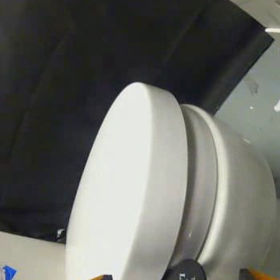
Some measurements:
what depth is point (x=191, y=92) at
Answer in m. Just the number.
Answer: 1.282
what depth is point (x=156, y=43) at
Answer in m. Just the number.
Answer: 1.097
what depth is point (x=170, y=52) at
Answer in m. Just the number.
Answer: 1.137
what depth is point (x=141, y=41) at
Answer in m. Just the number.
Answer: 1.075
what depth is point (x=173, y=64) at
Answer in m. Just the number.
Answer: 1.175
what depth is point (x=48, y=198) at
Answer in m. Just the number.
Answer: 1.394
